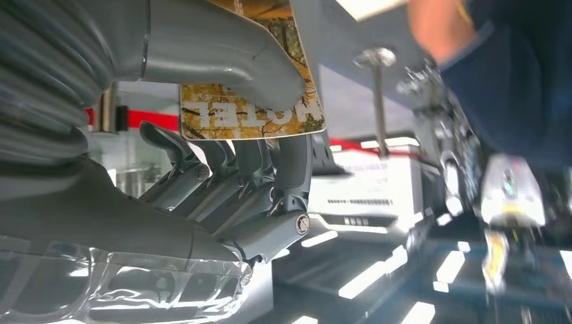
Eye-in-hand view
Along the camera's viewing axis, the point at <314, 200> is 5.1 metres out.
